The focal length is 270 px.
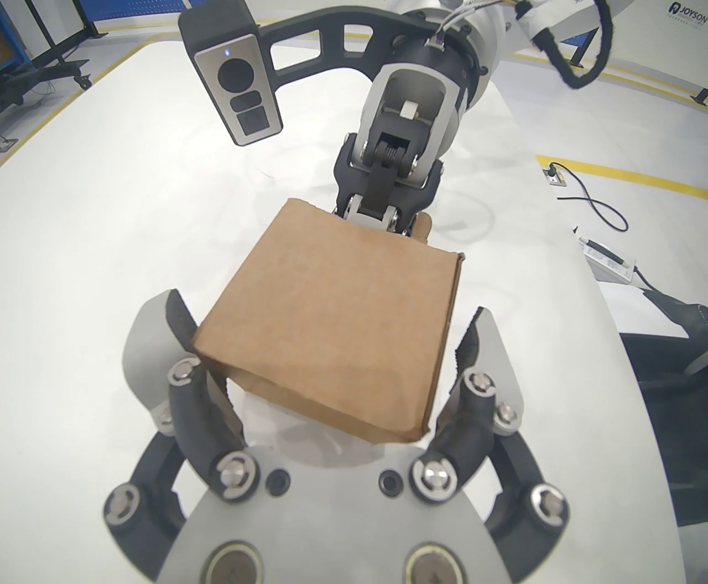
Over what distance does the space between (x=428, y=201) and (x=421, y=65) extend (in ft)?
0.214

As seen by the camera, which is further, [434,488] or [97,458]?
[97,458]

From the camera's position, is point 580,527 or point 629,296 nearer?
point 580,527

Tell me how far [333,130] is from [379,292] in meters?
0.277

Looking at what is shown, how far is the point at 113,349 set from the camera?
0.162 metres

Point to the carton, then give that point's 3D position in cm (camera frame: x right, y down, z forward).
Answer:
(343, 322), at (0.2, 0.9, 9.3)

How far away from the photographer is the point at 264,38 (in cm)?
12.1

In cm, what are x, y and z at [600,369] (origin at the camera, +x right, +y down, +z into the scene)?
(18.6, 5.2, 17.6)

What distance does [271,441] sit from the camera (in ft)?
0.474

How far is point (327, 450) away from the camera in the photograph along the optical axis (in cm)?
14.4

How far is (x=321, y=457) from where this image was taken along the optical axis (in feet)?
0.466

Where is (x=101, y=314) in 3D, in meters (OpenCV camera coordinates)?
(-0.162, 0.012, 0.173)

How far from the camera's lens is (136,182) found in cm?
24.0

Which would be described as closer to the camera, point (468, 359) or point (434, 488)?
point (434, 488)

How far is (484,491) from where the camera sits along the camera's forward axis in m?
0.137

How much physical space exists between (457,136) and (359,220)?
0.287 metres

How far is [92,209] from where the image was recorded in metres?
0.219

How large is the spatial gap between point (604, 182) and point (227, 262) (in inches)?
75.31
